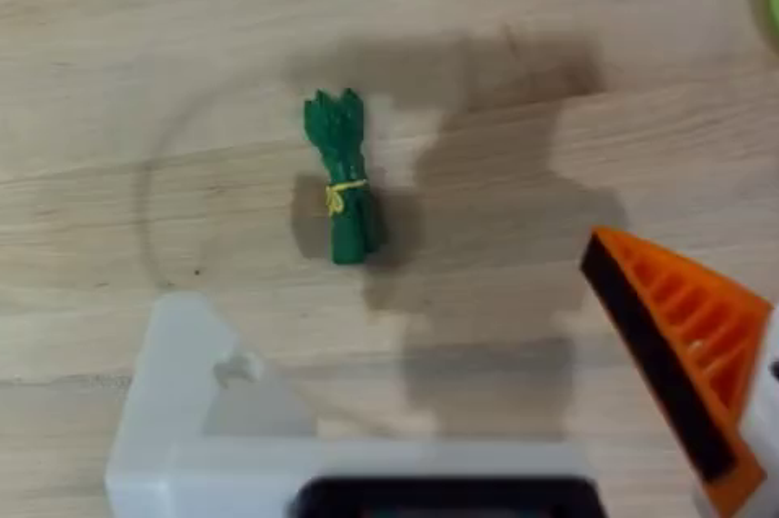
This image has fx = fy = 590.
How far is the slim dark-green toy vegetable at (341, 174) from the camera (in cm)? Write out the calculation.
True span ≈ 9.8 cm
Opposite edges: (331, 95), (353, 264)
Span in pixels = √((353 − 331)² + (264 − 95)²) = 170 px
Distance from the camera = focal length × true span ÷ span in pixels = 590 × 9.8 ÷ 170 = 34.0 cm
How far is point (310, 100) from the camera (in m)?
0.351
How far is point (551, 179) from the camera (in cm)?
33.8
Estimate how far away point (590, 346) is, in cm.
34.9
